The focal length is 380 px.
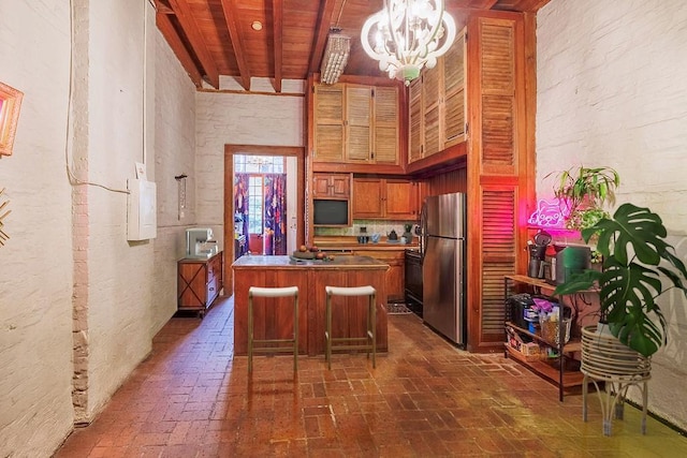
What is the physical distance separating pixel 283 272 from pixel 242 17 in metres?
2.92

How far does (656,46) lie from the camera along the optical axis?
2492 mm

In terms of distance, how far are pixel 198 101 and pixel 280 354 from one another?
14.6 feet

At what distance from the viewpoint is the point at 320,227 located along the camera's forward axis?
6.11m

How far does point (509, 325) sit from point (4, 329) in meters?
3.63

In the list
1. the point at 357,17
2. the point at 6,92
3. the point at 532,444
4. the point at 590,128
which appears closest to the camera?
the point at 6,92

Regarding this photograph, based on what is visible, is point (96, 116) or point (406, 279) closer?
point (96, 116)

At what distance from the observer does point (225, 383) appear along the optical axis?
2.97m

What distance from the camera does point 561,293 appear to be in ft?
7.63

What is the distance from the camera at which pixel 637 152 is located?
8.69 feet

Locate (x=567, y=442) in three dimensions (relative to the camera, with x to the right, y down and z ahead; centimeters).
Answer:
(132, 126, 221)

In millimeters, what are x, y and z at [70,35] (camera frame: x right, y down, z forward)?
(-1661, -1174, 2283)

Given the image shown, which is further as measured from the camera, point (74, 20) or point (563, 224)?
point (563, 224)

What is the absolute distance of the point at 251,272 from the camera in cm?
357

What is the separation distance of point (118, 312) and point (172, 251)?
1.97 meters

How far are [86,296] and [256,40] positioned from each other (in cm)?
377

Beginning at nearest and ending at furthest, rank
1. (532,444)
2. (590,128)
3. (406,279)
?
1. (532,444)
2. (590,128)
3. (406,279)

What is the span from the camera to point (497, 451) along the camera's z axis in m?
2.12

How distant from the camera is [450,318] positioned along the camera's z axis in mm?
3943

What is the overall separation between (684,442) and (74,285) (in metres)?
3.80

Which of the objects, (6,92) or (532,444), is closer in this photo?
(6,92)

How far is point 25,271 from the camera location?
1.87 m

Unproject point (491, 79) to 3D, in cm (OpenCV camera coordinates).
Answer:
(143, -145, 365)
